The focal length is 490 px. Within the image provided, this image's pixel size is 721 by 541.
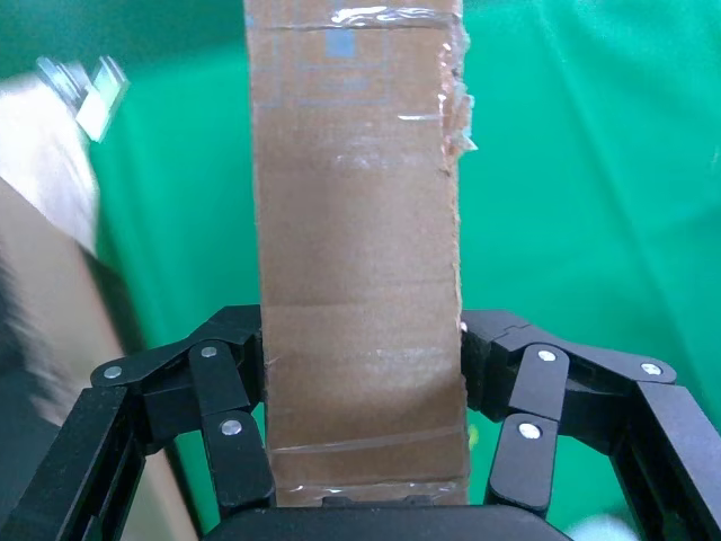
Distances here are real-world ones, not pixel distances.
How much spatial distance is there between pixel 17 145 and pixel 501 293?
1.567ft

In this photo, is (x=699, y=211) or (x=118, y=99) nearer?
(x=118, y=99)

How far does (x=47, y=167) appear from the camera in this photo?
0.402m

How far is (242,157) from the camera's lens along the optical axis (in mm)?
451

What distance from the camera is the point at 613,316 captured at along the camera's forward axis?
56.0 centimetres

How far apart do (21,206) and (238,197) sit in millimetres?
184

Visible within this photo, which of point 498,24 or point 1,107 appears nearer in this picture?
point 1,107

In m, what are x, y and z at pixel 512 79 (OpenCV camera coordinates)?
(0.164, -0.209, 0.553)

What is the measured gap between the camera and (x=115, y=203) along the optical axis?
41.4 cm

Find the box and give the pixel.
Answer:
(357, 259)

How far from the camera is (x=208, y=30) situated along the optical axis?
46.0 cm

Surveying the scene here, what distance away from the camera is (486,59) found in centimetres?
54.6

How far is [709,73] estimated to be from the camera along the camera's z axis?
0.636 meters

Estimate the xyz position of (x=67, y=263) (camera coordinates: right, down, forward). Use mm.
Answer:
(-252, -6, 400)

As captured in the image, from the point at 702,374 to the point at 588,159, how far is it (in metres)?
0.277

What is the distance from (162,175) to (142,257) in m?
0.077

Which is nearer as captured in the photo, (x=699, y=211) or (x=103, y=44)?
(x=103, y=44)

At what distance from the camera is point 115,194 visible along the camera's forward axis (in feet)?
1.362
